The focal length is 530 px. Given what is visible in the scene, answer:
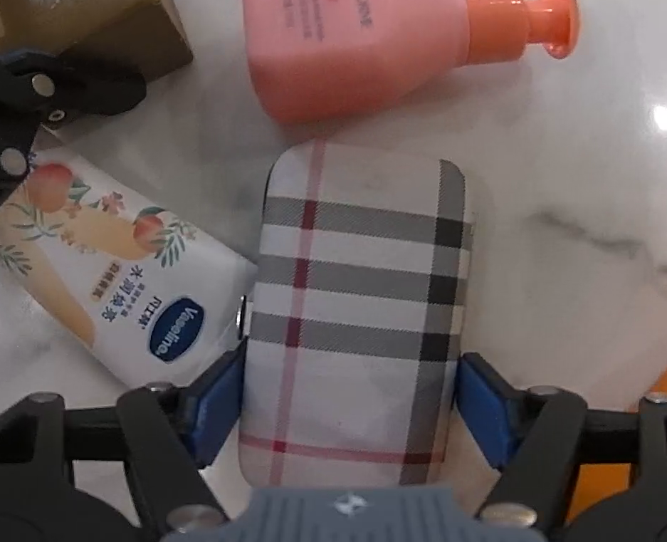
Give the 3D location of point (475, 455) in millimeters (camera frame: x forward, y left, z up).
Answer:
(159, -45, -59)

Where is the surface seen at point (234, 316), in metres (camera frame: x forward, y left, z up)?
(0.148, 0.028, -0.013)

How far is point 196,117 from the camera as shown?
161 millimetres

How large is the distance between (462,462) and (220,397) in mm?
87

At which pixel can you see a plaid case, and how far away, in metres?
[362, 286], 0.129 metres

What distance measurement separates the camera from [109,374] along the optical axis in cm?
15.9

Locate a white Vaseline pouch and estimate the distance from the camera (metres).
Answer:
(113,258), 0.147 metres

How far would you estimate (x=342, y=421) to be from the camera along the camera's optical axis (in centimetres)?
12.6

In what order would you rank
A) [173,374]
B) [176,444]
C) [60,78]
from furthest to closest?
1. [173,374]
2. [60,78]
3. [176,444]

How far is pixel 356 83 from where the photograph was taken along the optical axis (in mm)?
125

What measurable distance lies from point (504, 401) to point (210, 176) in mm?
109

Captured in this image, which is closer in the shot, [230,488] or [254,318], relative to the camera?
[254,318]

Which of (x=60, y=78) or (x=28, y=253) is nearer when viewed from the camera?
(x=60, y=78)

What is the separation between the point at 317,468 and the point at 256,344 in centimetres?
3.4

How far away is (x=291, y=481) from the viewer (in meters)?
0.122

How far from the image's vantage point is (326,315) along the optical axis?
129mm

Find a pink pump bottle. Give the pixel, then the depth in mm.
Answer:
[355, 30], 119 mm

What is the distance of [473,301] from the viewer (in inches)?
6.30

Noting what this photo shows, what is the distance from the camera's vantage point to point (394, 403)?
127 millimetres

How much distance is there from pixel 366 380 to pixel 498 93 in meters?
0.101
